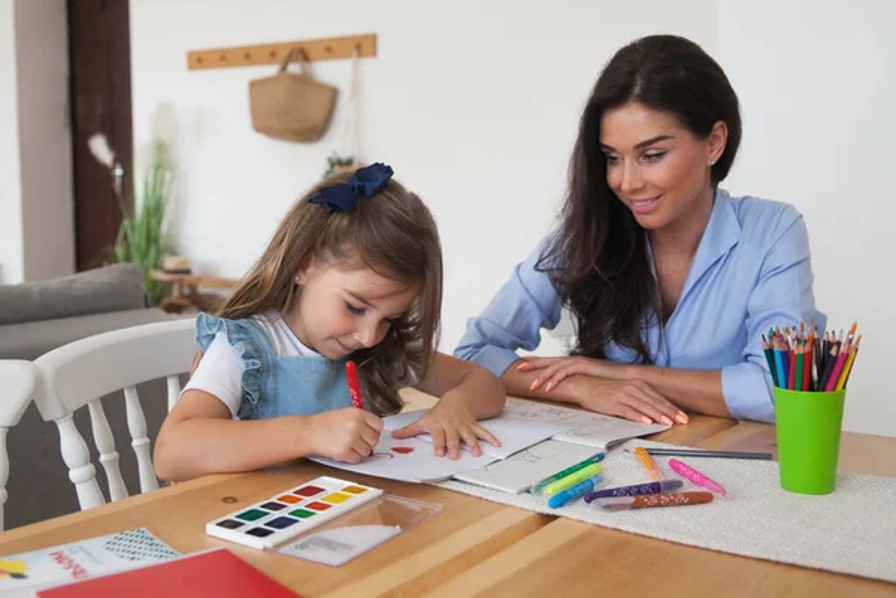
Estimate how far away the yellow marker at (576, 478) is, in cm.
105.5
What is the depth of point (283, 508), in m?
0.951
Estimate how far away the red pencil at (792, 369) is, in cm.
104.4
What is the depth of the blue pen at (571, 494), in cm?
101.0
